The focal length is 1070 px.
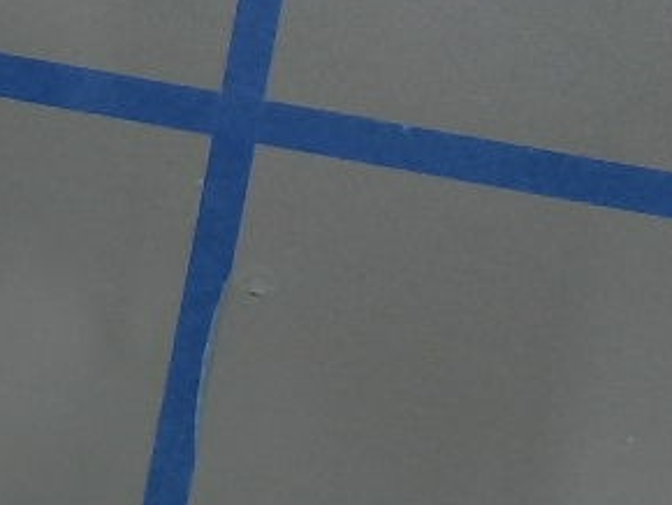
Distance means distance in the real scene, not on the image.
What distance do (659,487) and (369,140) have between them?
101 mm

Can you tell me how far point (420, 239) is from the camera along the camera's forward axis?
24.3 cm

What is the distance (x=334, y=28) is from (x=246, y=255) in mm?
55

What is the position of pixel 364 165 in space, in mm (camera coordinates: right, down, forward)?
(7, -20, 242)

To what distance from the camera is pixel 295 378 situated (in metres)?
0.246

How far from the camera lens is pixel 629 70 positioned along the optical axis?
0.784ft

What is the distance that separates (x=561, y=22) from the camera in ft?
0.782

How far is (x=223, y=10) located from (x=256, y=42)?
0.035 feet

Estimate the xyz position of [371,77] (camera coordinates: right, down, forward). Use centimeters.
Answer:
(0.8, -4.0, 24.0)

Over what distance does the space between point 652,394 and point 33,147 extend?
0.151 metres

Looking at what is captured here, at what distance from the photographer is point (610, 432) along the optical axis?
246 millimetres

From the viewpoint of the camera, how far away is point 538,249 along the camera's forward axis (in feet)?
0.797

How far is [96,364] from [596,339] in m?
0.113

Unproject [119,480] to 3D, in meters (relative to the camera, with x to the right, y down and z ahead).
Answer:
(-0.050, 0.052, 0.249)

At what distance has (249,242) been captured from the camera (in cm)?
24.4

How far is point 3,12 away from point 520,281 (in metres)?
0.133

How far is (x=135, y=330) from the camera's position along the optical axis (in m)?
0.246

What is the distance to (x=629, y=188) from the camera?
0.241 metres
